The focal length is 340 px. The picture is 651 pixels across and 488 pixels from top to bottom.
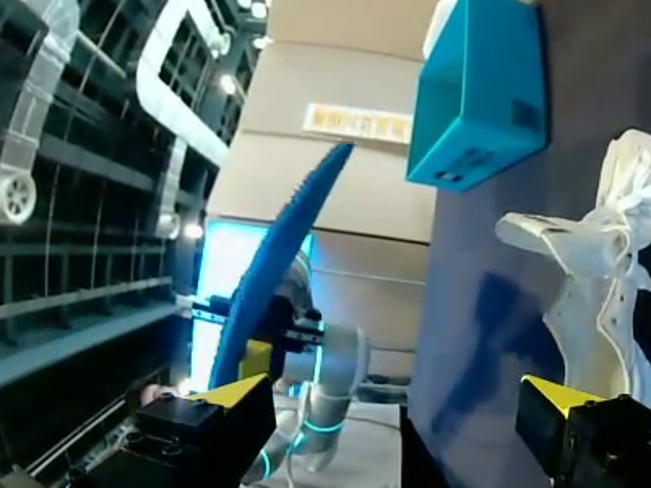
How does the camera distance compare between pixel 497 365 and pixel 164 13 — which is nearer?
pixel 497 365

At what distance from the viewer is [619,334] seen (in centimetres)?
14.5

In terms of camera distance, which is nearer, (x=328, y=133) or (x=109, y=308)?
(x=328, y=133)

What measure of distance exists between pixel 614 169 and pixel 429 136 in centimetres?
60.1

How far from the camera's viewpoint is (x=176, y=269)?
6.11 m

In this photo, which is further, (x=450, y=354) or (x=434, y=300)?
(x=434, y=300)

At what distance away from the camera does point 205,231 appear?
195.8 centimetres

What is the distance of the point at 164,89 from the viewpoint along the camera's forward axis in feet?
14.20

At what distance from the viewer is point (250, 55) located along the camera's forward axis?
5.75m

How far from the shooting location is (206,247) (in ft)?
6.39

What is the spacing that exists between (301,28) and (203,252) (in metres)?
1.76

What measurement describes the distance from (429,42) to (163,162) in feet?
17.53

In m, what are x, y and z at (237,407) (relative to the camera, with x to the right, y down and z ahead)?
(-0.028, 0.047, 0.091)

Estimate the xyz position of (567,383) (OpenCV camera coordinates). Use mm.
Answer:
(182, 109, 199)

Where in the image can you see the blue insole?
(278, 265)

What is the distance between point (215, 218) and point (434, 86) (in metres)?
1.61

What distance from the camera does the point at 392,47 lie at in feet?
7.47

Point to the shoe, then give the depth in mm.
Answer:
[635, 282], 153 mm

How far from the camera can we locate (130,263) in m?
5.35
